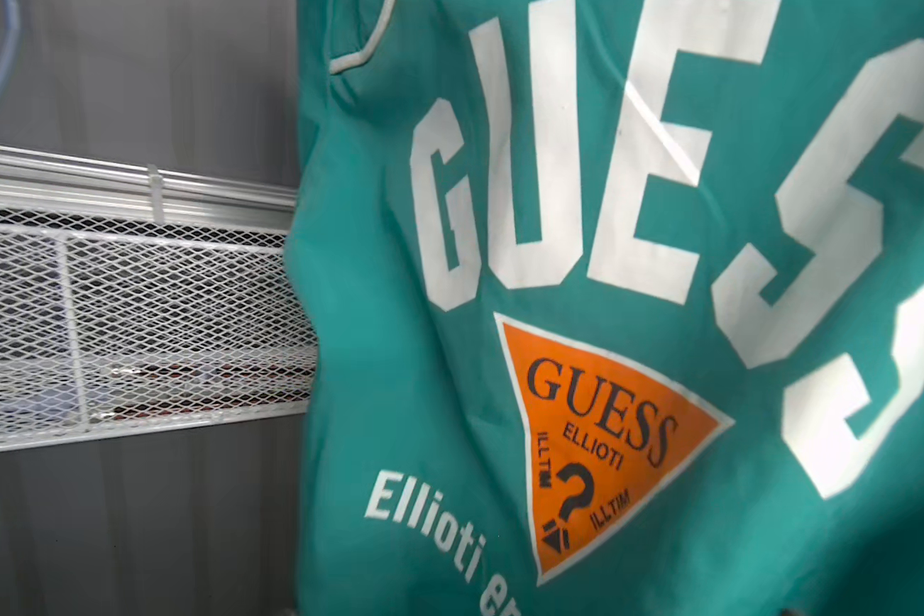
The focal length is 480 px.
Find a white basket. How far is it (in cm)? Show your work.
Location: (89, 306)
Opposite edges: (72, 158), (107, 436)
Apparent size = √((107 − 72)² + (436 − 158)²) = 280 px
Physical size ≈ 16.8 cm
Depth = focal length × physical size ÷ apparent size = 480 × 16.8 ÷ 280 = 28.8 cm
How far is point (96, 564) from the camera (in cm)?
40.4
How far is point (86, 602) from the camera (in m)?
0.411
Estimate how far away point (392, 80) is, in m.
0.201
